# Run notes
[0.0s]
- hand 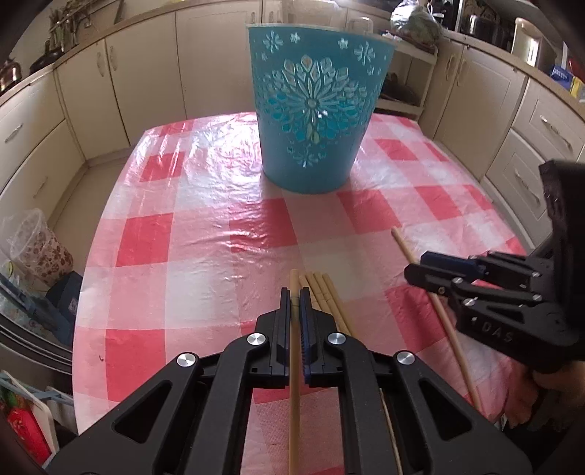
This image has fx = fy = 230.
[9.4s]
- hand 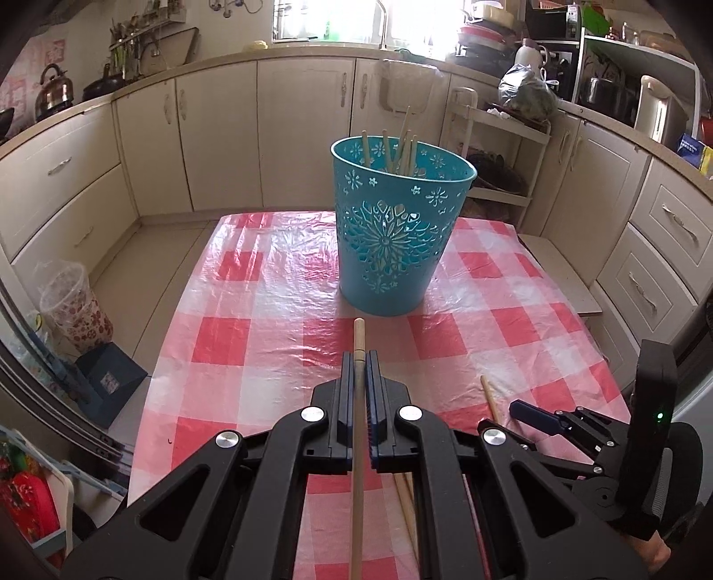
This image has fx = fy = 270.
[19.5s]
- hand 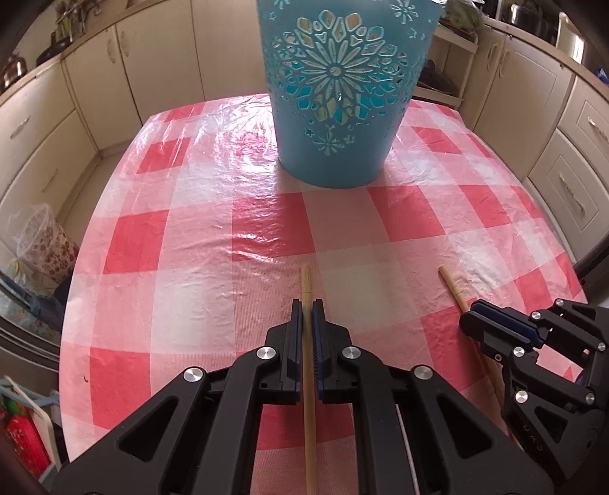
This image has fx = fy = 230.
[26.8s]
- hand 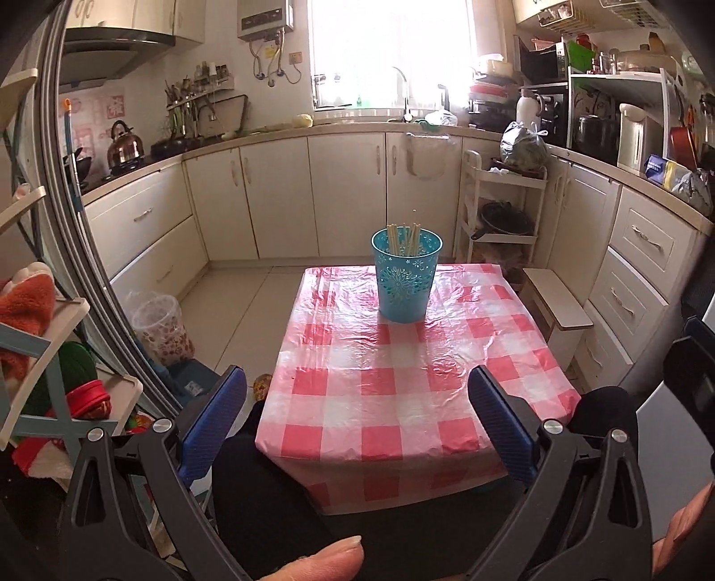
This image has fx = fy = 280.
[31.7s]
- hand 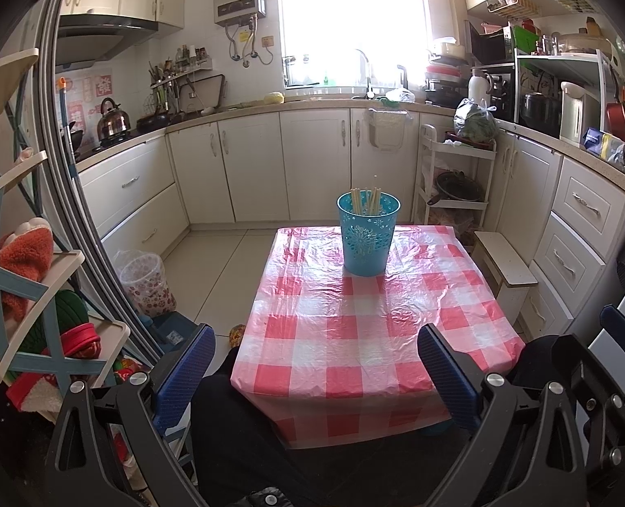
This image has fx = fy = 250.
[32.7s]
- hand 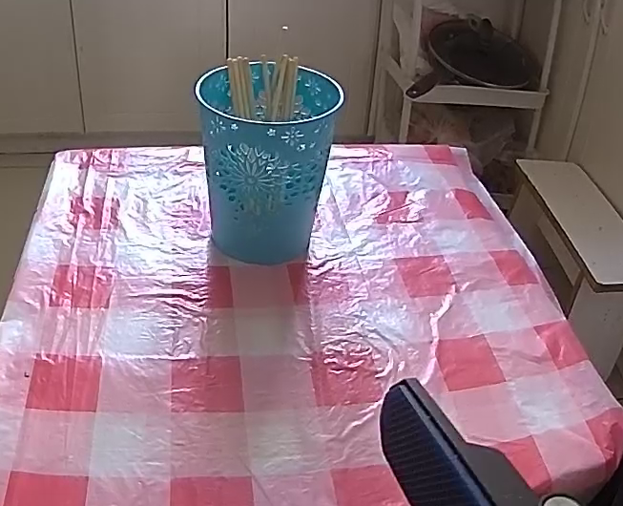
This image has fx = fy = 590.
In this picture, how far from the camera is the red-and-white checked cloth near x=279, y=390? The depth at the red-and-white checked cloth near x=279, y=390 is 17.7 inches.
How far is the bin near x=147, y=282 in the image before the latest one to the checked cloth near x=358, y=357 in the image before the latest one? distance from the bin near x=147, y=282 in the image before the latest one to the checked cloth near x=358, y=357 in the image before the latest one is roughly 36.2 inches
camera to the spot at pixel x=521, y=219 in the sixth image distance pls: From the lens, the spot at pixel x=521, y=219 in the sixth image is about 45.9 inches away.
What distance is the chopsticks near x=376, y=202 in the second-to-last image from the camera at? The depth at the chopsticks near x=376, y=202 in the second-to-last image is 21.6 inches.
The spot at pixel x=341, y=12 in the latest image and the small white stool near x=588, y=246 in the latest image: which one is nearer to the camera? Looking at the spot at pixel x=341, y=12 in the latest image and the small white stool near x=588, y=246 in the latest image, what sits nearer the lens is the small white stool near x=588, y=246 in the latest image.
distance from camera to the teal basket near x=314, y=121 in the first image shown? The camera is separated from the teal basket near x=314, y=121 in the first image shown by 6.1 inches.
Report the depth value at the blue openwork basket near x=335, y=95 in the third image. The blue openwork basket near x=335, y=95 in the third image appears at a camera distance of 4.5 inches.
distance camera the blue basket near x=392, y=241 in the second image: Looking through the camera, the blue basket near x=392, y=241 in the second image is about 8.5 inches away.
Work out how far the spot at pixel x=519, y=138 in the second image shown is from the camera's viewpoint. The distance from the camera to the spot at pixel x=519, y=138 in the second image shown comes out to 35.1 inches.
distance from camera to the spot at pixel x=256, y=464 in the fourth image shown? The distance from the camera to the spot at pixel x=256, y=464 in the fourth image shown comes out to 12.2 inches.
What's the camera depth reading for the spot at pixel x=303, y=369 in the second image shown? The distance from the camera to the spot at pixel x=303, y=369 in the second image shown comes out to 9.3 inches.
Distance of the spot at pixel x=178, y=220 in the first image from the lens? In camera coordinates, the spot at pixel x=178, y=220 in the first image has a depth of 7.5 inches.
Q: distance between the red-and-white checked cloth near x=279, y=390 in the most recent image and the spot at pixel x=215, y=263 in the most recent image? A straight line from the red-and-white checked cloth near x=279, y=390 in the most recent image to the spot at pixel x=215, y=263 in the most recent image would be 6.4 inches long.
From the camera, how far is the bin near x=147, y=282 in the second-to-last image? The camera sees the bin near x=147, y=282 in the second-to-last image at a depth of 34.9 inches.
